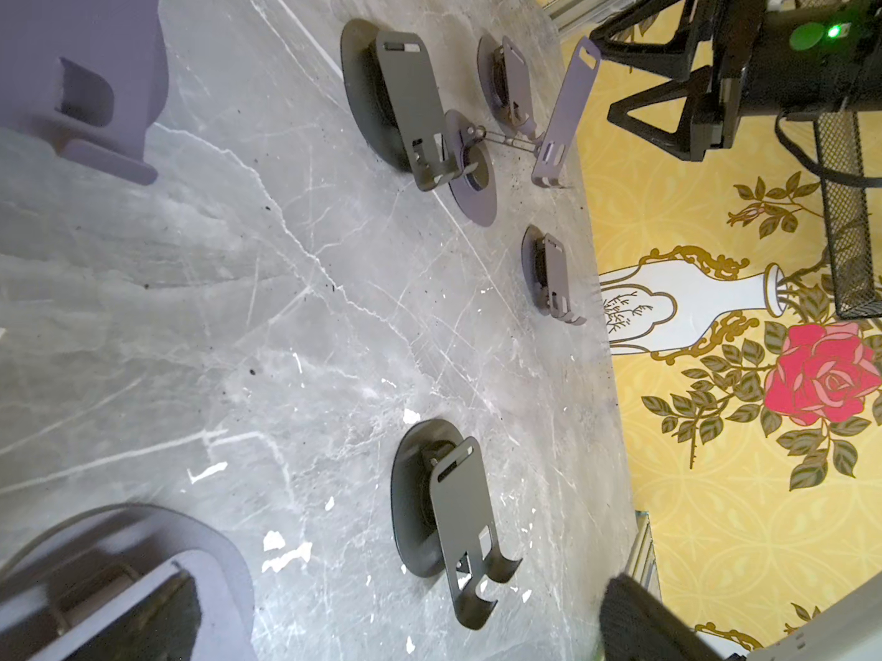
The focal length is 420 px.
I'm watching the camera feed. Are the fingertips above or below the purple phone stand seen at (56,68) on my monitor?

below

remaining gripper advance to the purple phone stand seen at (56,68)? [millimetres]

70 mm

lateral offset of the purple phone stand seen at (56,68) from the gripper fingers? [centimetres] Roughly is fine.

left by 9 cm

